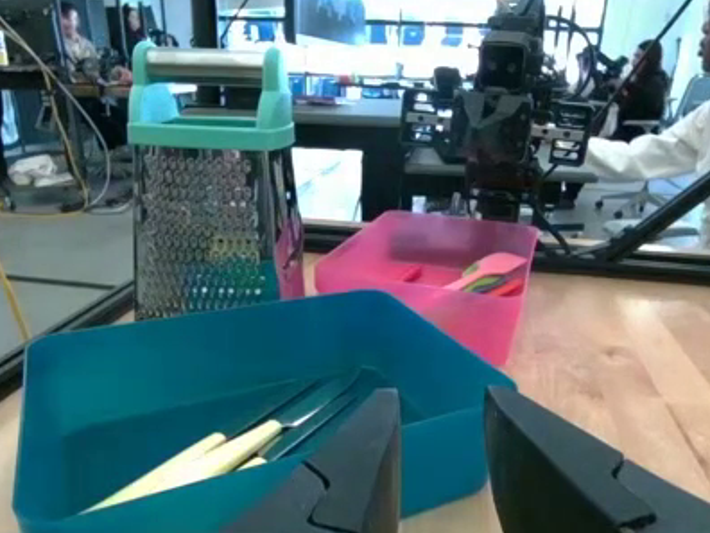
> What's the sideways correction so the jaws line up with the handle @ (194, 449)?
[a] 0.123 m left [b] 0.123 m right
[a]
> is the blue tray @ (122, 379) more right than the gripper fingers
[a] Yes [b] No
[b]
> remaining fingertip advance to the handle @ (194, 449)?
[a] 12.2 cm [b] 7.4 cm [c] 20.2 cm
[c]
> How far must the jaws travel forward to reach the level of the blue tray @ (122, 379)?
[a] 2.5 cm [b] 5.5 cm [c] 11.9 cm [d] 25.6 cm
[d]
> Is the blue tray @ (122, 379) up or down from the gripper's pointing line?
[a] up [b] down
[b]
